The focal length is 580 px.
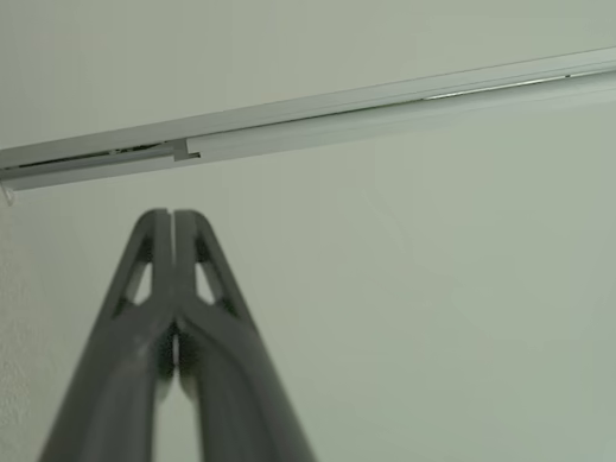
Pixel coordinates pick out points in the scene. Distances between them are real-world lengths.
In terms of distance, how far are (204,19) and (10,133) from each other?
11.26 inches

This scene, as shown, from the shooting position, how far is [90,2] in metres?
0.612

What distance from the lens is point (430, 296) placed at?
98.0 centimetres

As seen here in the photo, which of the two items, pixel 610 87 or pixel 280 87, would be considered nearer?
pixel 280 87

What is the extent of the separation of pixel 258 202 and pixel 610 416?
2.790 feet

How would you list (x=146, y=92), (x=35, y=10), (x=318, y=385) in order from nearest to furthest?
(x=35, y=10) → (x=146, y=92) → (x=318, y=385)

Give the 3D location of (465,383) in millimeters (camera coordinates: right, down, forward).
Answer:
(266, 264, 1118)

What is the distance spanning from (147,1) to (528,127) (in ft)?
1.712

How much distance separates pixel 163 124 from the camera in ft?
2.358

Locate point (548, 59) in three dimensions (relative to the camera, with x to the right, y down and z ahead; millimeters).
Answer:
(291, -211, 773)

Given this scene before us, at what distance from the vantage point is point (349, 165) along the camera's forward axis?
0.810 m

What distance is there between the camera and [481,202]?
35.03 inches

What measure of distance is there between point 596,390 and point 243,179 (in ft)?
2.618

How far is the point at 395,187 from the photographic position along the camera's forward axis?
846mm

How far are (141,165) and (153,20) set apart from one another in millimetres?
194

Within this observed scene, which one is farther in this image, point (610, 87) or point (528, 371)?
point (528, 371)

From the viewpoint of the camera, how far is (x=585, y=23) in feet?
2.494

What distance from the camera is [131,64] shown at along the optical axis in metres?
0.664

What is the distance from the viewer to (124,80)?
0.673 m

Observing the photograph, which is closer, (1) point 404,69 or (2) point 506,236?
(1) point 404,69

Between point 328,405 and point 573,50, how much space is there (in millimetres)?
685

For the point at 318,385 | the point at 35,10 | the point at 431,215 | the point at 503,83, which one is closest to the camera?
the point at 35,10

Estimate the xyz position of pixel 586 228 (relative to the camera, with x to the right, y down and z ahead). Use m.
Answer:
(0.401, -0.006, 0.956)
